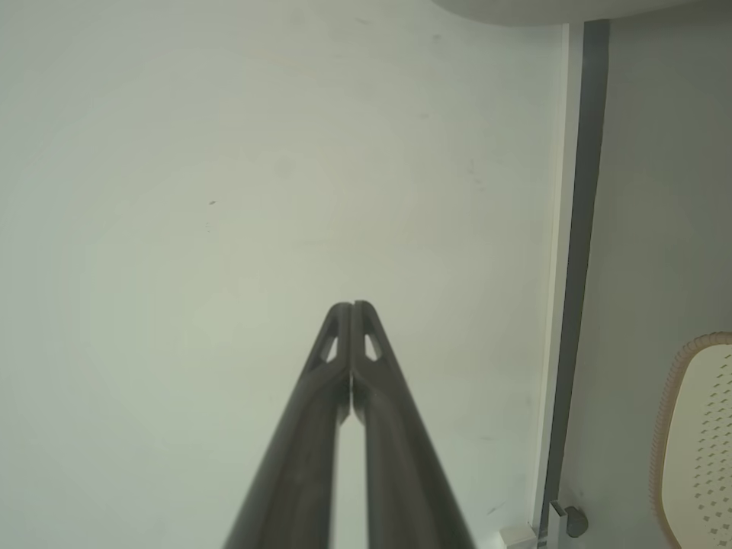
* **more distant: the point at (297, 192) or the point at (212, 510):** the point at (212, 510)
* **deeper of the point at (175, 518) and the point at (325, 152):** the point at (175, 518)
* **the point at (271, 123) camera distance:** 49 centimetres
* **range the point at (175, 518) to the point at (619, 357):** 79 centimetres
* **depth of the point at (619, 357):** 52 centimetres
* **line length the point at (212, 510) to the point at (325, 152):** 65 centimetres
